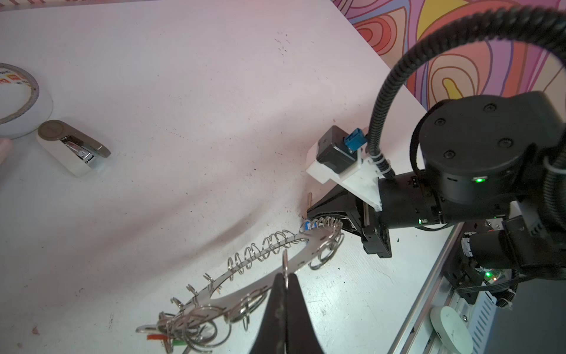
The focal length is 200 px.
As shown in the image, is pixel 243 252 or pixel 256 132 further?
pixel 256 132

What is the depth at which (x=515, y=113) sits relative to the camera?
0.409 feet

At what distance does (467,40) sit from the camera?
77 mm

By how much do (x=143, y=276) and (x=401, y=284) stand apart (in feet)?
1.244

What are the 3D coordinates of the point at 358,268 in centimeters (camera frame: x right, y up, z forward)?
(11.8, -14.2, 31.8)

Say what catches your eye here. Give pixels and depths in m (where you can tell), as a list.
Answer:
- table (183, 91): 0.336 m
- keyring (309, 250)
- red tag (155, 337)
- green tag (177, 343)
- stapler (73, 150): 0.234 m

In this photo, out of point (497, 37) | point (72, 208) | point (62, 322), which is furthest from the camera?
point (72, 208)

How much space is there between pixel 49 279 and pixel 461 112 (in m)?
0.399

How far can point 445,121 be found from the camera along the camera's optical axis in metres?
0.145

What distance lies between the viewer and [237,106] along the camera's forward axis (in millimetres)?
360

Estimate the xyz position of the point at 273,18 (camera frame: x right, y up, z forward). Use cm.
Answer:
(-2.9, 36.5, 49.8)

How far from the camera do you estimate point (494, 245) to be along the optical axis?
353 mm

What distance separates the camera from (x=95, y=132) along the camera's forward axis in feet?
0.882

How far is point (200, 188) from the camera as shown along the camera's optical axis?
0.285 metres

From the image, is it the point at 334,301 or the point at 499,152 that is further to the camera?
the point at 334,301

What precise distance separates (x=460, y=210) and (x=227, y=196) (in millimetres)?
272

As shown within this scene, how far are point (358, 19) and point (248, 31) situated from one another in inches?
17.19

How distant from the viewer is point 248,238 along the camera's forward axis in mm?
281
